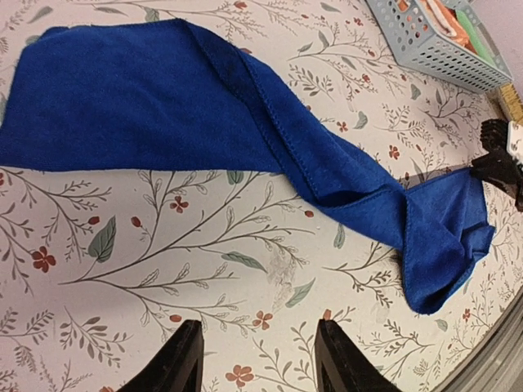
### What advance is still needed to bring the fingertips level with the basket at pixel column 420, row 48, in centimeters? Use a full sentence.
Along the tool axis, the basket at pixel column 420, row 48 sits beyond the tool tip by 26.4 cm.

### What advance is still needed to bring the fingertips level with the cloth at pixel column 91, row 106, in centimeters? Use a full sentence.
Along the tool axis, the cloth at pixel column 91, row 106 sits beyond the tool tip by 12.9 cm.

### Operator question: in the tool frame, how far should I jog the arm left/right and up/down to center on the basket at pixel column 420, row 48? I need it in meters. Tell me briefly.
Move 0.200 m right and 0.130 m up.

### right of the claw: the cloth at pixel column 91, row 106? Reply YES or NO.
NO

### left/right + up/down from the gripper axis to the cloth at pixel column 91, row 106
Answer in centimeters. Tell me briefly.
The gripper should go 12.9 cm left and 6.9 cm up.

